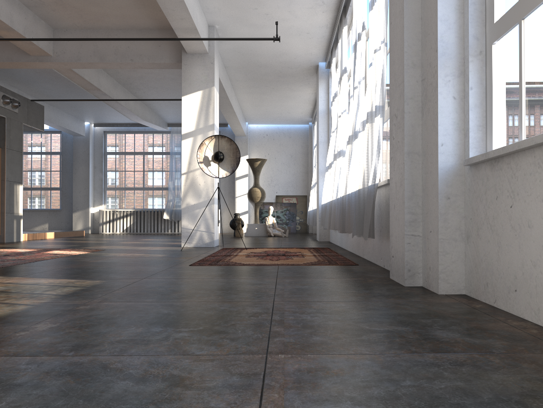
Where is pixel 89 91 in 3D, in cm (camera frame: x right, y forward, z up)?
(-474, 1100, 287)

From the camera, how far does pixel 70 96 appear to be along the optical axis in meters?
13.3

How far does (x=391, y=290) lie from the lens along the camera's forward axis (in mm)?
3230

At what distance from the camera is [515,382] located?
1.40 meters

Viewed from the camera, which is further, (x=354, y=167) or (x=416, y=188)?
(x=354, y=167)

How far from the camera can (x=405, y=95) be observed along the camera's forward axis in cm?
343

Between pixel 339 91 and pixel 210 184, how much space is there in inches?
109

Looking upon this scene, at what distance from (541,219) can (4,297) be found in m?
3.10

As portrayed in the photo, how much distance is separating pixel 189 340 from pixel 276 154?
51.6 feet

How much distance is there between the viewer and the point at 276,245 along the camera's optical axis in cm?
880

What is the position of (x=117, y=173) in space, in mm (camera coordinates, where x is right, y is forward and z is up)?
(-6393, 17245, 1497)

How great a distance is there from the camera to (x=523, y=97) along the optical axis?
2.53m

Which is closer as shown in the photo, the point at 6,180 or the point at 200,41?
the point at 200,41

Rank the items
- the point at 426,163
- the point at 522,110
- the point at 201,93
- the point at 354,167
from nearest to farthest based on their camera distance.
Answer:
the point at 522,110
the point at 426,163
the point at 354,167
the point at 201,93

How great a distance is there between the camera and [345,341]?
1.87 m

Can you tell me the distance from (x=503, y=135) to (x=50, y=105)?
1464 centimetres

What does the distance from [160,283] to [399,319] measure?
2011mm

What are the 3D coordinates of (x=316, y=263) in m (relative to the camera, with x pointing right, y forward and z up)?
(0.27, 5.18, -0.54)

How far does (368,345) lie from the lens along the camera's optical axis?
1814 mm

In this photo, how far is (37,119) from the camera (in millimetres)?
11507

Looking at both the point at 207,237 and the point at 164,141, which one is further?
the point at 164,141

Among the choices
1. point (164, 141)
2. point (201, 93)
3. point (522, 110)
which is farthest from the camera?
point (164, 141)

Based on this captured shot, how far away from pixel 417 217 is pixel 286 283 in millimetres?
1098
